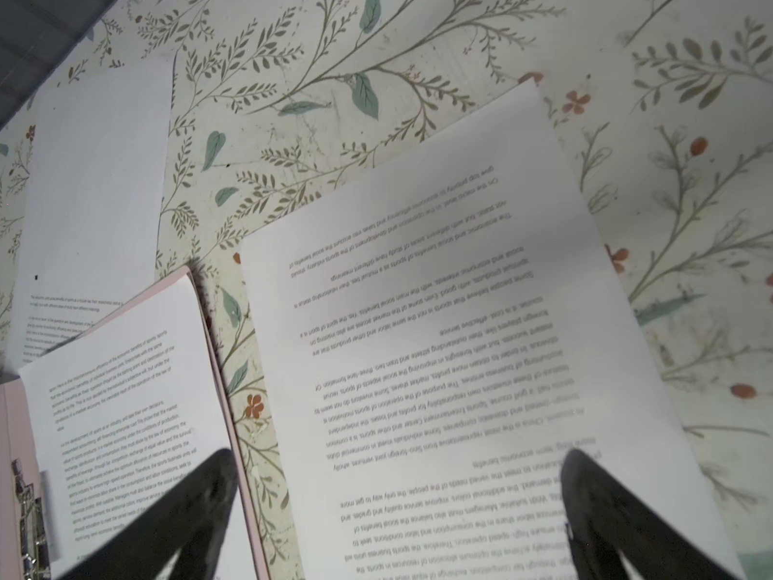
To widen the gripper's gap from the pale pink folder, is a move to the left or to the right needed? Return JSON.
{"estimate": "right"}
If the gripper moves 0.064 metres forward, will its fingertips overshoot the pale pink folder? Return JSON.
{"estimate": false}
